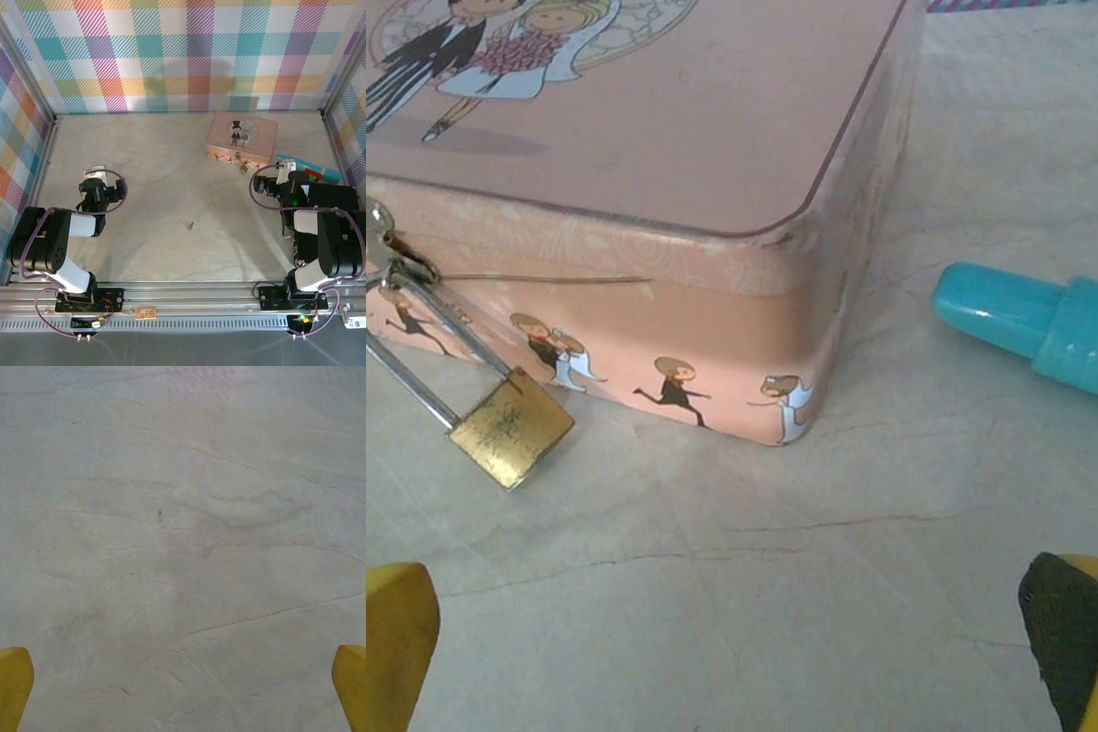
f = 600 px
Teleop check — nudging the hand 200 mm forward, would it still be short of the pink tin seen at [623, 138]? Return a boolean.

false

What side-to-side motion aligns the claw with the padlock seen at [512, 431]? Tell me briefly.

66 mm left.

Tell me the horizontal and vertical moves to align the end effector with the pink tin seen at [623, 138]. Answer in a sentence.

Adjust 27 mm left and 58 mm up.

how much further forward from the fingertips to the padlock seen at [512, 431]
Answer in a sentence.

It's 88 mm.

